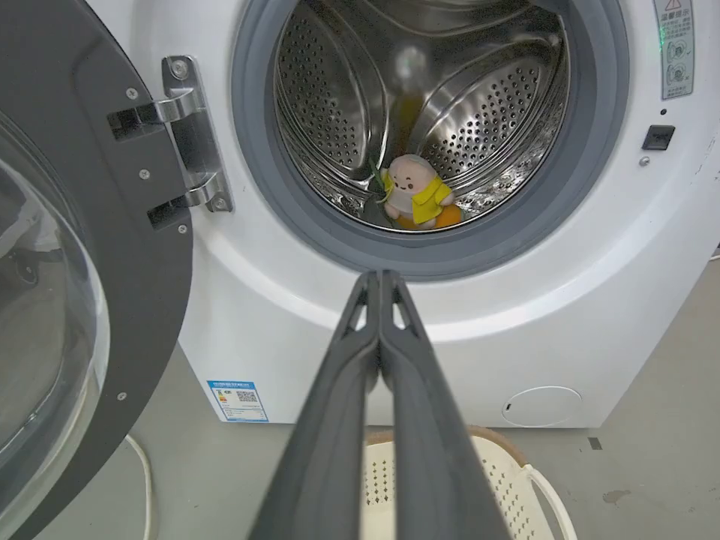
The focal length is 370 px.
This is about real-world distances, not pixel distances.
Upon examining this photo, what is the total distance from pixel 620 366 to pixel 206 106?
1.834 ft

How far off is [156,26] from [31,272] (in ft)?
0.66

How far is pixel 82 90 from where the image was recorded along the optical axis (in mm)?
237

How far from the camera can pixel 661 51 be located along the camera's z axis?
0.26 m

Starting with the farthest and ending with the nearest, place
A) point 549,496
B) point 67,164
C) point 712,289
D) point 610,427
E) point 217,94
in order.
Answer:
point 712,289 > point 610,427 > point 549,496 > point 217,94 > point 67,164

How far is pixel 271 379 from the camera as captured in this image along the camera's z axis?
525 millimetres

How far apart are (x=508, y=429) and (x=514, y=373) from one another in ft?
0.56

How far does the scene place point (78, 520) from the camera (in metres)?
0.54

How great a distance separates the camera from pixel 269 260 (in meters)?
0.42

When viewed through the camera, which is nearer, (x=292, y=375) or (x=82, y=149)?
(x=82, y=149)

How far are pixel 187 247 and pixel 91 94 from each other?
136 millimetres

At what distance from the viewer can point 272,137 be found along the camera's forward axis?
1.130ft

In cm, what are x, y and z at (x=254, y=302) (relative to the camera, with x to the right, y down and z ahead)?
(-12.2, 3.8, 43.4)

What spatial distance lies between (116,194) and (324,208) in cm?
21.9

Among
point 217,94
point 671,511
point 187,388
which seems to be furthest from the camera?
point 187,388

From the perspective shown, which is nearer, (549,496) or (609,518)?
(549,496)

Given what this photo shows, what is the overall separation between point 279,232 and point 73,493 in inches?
11.23

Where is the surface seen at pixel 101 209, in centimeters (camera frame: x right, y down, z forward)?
(-18.3, -4.3, 26.9)

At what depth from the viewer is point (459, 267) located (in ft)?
1.31

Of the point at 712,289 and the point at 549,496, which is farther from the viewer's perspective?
the point at 712,289

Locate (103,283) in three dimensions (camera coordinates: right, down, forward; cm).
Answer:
(-19.3, 1.0, 28.7)

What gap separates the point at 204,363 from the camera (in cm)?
51.3

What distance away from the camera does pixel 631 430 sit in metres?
0.57
